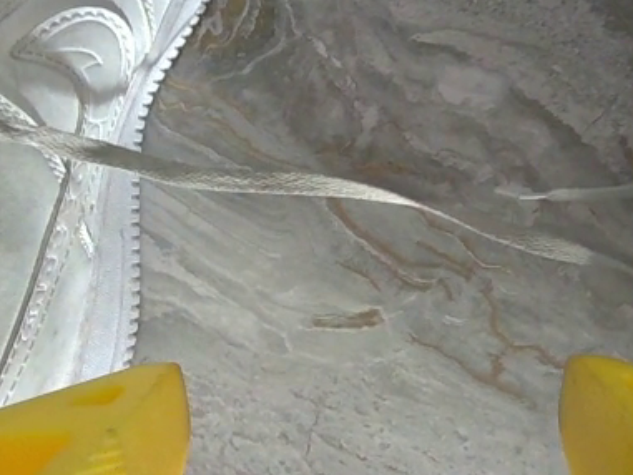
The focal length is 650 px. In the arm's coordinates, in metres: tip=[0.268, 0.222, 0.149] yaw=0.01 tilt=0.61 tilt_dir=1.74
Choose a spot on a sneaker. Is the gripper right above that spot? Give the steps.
Sneaker: pixel (65, 47)
Going straight down, the gripper lands at: (416, 311)
Gap right in the picture ≈ -0.087 m
Gap up in the picture ≈ 0.076 m
Picture right, in the arm's axes = (cos(yaw), sin(yaw)) = (cos(0.01), sin(0.01)) = (1.000, 0.010)
Picture up, in the arm's axes = (-sin(yaw), cos(yaw)) = (-0.010, 1.000)
Move = gap right × picture right + gap up × picture up = -0.087 × (1.000, 0.010) + 0.076 × (-0.010, 1.000) = (-0.088, 0.075) m
Target = tip + move = (0.268, 0.222) + (-0.088, 0.075) = (0.180, 0.297) m
Length of the move = √((-0.088)² + 0.075²) = 0.116 m
Lined up (within 0.02 m)? 0.116 ≥ 0.02, so no
